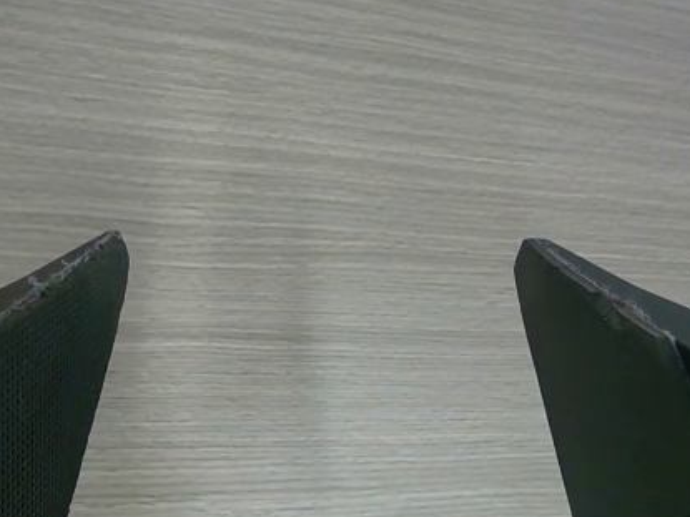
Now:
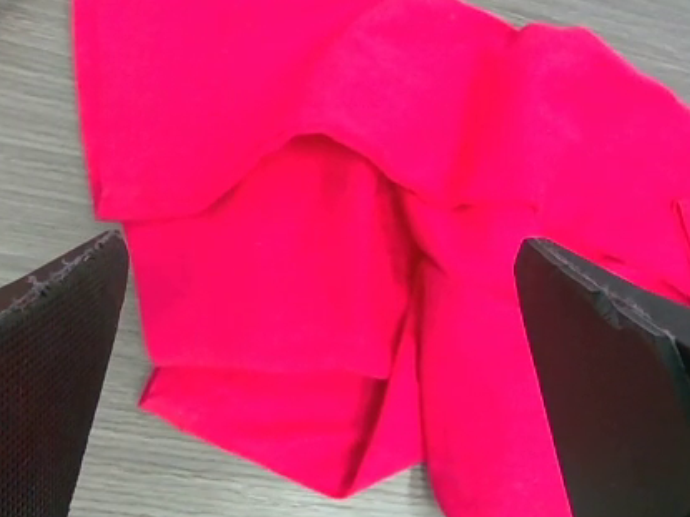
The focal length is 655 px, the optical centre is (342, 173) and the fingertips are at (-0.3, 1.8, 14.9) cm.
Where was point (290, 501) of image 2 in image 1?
[253, 510]
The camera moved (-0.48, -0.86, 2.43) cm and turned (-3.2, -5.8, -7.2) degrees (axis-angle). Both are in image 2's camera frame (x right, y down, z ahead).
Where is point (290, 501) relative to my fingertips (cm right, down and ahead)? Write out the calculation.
Same point in image 1: (253, 510)
Lens distortion: small
Without the rotation = (253, 510) rotated by (3.2, 5.8, 7.2) degrees = (283, 452)
Disparity in y = 452 - 501 = -49 px
Pixels from centre = 452 - 173 = 279 px
Depth = (focal length × move down - pixels from centre × move ahead) / disparity = (655 × (-0.86) - 279 × 2.43) / (-49) = (-563.3 - 677.97) / (-49) = -1241.27 / (-49) = 25.3 cm
Right of the camera = (x - centre x) × depth / focal length = (290 - 342) × 25.3 / 655 = -2.0 cm
Down from the camera = (y - centre y) × depth / focal length = (501 - 173) × 25.3 / 655 = 12.7 cm
From the fingertips = (right, down, depth) - fingertips = (-2.0, 12.7, 25.3) - (-0.3, 1.8, 14.9) = (-1.7, 10.9, 10.4) cm
Between the fingers? no
